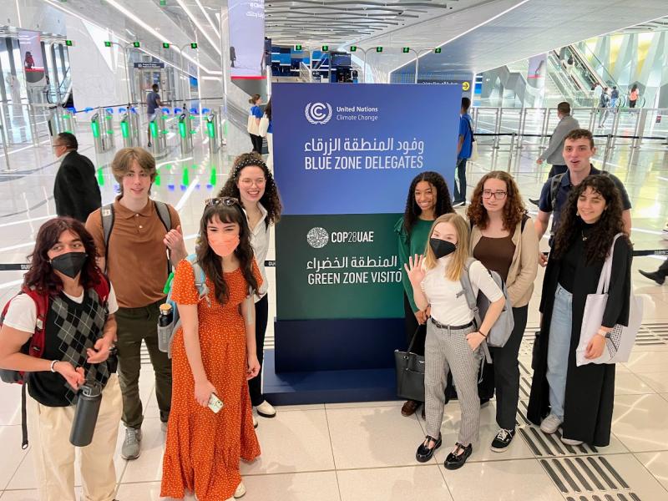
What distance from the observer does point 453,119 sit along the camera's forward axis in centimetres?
301

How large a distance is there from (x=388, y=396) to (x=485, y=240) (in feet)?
4.07

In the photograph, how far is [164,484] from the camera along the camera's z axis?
2301mm

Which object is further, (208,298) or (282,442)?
(282,442)

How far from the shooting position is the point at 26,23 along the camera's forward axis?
10.9 m

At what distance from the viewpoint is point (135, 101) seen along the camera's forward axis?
16250mm

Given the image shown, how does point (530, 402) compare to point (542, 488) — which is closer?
point (542, 488)

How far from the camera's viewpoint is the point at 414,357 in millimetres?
2811

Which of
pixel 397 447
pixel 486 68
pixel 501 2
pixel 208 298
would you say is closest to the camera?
pixel 208 298

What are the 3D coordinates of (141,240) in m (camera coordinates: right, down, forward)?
(-0.93, -0.05, 2.43)

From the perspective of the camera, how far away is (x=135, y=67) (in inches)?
640

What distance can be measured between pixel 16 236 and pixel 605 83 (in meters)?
24.5

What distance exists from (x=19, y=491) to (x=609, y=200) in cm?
314

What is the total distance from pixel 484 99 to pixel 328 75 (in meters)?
16.1

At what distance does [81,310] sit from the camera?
72.2 inches

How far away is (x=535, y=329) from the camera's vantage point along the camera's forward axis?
4.28 m

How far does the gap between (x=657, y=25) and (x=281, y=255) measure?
20825 millimetres

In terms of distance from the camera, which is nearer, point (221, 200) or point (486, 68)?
point (221, 200)

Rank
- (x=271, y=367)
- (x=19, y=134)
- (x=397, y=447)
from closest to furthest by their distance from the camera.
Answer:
(x=397, y=447)
(x=271, y=367)
(x=19, y=134)

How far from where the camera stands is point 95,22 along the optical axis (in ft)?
48.0

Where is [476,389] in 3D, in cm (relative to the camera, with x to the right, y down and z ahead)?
(73, 72, 260)

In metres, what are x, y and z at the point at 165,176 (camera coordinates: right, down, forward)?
(-3.42, -1.50, 10.25)

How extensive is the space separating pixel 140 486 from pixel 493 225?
7.15 feet
